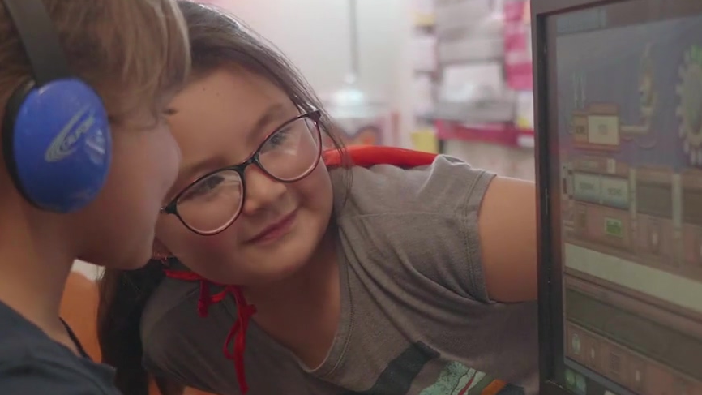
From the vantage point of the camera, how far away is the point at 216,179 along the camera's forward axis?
46.8 inches

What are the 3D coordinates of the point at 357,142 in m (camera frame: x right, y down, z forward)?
(0.02, -0.19, 4.42)

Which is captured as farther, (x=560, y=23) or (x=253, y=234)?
(x=253, y=234)

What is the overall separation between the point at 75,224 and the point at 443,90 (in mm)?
3135

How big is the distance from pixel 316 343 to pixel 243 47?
0.31 metres

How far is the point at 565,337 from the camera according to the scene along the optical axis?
967 millimetres

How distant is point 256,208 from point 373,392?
0.77 feet

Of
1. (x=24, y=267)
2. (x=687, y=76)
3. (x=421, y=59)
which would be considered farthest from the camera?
(x=421, y=59)

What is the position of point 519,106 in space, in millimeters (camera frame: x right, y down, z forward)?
(431, -232, 3301)

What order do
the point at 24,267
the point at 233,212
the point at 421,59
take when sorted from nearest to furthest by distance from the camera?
the point at 24,267 < the point at 233,212 < the point at 421,59

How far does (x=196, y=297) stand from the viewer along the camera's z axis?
136cm

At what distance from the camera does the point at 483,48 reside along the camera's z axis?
3.58 m

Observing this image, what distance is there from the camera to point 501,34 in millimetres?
3435

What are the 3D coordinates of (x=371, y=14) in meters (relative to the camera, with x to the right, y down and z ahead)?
(0.07, -0.65, 4.60)

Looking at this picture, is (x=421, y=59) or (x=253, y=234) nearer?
(x=253, y=234)

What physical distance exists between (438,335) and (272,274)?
0.20 meters

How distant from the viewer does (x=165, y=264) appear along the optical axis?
4.46 ft

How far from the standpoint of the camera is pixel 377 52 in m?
4.63

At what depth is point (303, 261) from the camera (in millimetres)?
1250

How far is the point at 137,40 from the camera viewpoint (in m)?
0.90

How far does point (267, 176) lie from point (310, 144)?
75 mm

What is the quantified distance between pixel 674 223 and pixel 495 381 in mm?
592

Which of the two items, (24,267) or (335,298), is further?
(335,298)
